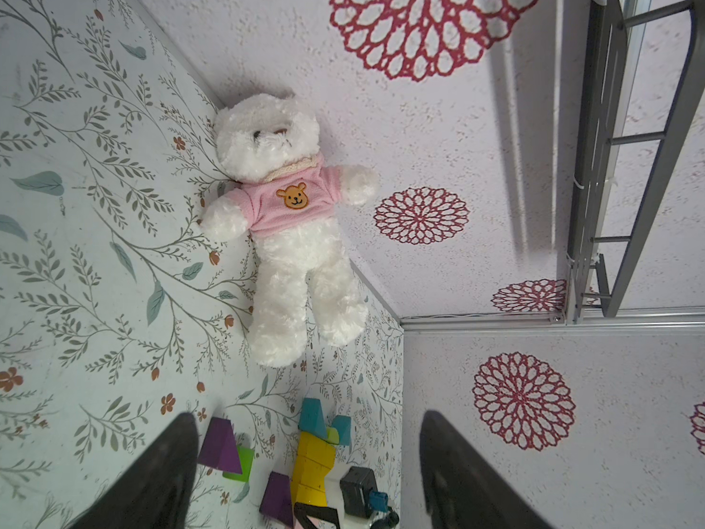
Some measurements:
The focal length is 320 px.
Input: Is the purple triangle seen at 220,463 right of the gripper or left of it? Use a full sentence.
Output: Measured against the claw, the purple triangle seen at 220,463 lies left.
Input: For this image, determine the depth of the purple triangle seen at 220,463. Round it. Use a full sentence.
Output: The purple triangle seen at 220,463 sits 7 cm from the camera.
